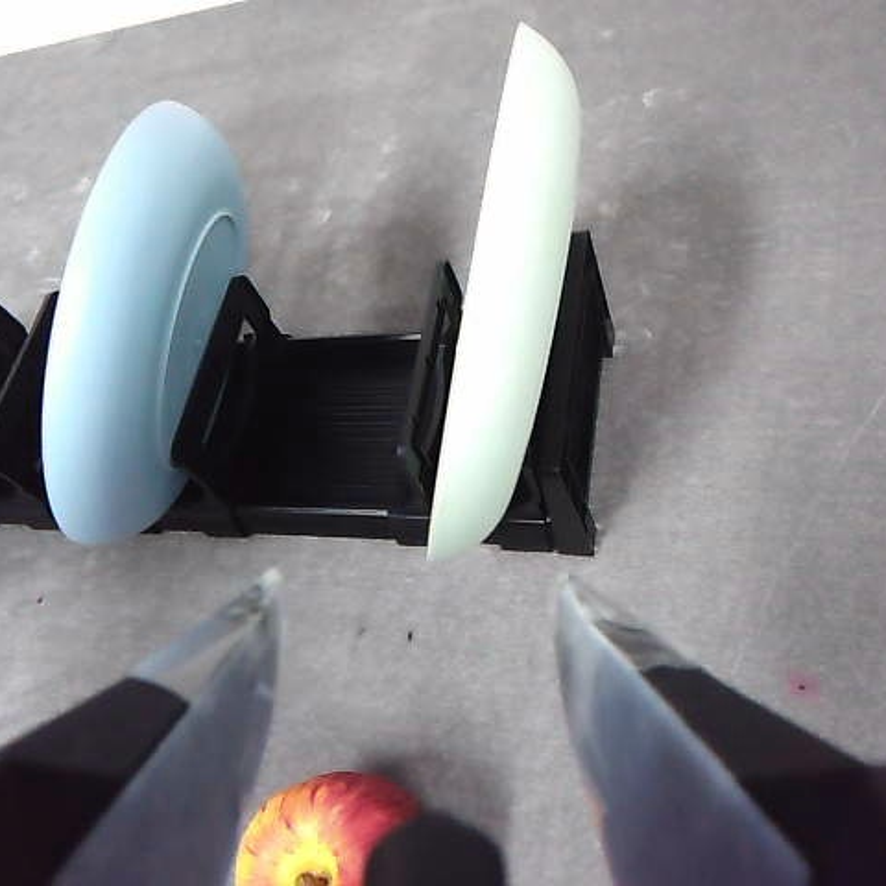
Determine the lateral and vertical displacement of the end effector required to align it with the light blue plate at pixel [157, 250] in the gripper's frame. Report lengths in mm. 97mm to the left and 26mm up, then it's aligned.
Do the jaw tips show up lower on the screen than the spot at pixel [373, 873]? No.
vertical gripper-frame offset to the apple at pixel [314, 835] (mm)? Moving 157mm down aligns it.
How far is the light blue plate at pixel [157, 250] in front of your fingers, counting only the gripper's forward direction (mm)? About 199mm, forward only.
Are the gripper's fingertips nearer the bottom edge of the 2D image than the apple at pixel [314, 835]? No.
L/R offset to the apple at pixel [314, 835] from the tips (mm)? About 36mm to the left.
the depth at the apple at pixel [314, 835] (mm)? Close to 285mm.
